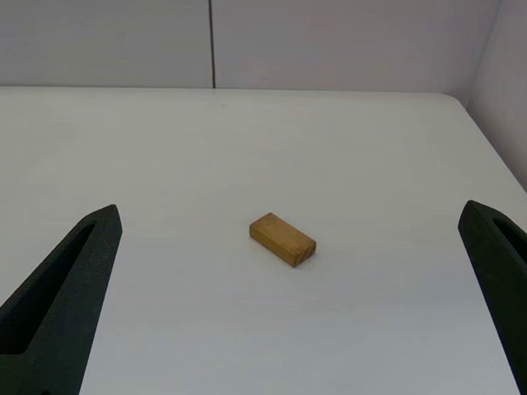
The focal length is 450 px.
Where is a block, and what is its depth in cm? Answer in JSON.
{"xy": [276, 235], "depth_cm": 40.1}
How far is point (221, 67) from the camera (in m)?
0.643
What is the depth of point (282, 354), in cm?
33.3
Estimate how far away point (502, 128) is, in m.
0.570
